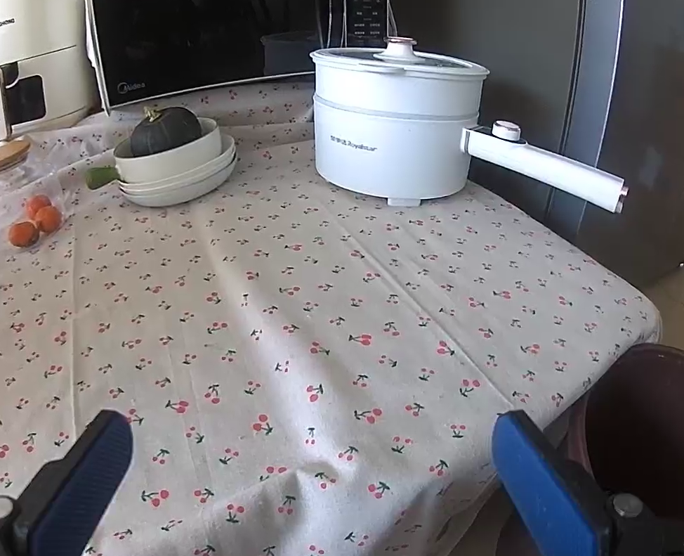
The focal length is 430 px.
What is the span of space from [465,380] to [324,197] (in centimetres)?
32.7

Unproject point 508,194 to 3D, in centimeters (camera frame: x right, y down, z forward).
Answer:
(29.4, -14.8, 71.4)

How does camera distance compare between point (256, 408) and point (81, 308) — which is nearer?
point (256, 408)

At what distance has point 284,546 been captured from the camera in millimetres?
227

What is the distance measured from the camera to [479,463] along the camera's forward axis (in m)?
0.254

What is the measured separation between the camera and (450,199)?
56.3 cm

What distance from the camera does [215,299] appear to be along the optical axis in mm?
387

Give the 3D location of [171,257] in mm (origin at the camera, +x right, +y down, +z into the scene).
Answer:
(-183, -23, 440)

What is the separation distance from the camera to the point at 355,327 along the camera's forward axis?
34.5 centimetres

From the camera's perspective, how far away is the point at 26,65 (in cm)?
47.9

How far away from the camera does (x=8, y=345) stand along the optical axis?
0.317 m

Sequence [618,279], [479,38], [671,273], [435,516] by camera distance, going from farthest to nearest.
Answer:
[671,273], [479,38], [618,279], [435,516]

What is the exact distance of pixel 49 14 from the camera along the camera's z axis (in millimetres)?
467

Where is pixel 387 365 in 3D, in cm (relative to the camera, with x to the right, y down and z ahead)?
(3.3, 6.3, 31.1)

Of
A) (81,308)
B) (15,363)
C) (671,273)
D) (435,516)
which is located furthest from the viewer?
(671,273)

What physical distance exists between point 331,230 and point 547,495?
1.362 feet

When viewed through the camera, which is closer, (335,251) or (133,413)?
(133,413)

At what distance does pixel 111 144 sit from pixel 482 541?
78.5 centimetres

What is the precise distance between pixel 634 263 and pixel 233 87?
2.747 feet

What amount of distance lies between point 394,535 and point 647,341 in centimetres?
32.2

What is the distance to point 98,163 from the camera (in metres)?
0.566

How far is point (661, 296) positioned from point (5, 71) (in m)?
1.426

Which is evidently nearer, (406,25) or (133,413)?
(133,413)
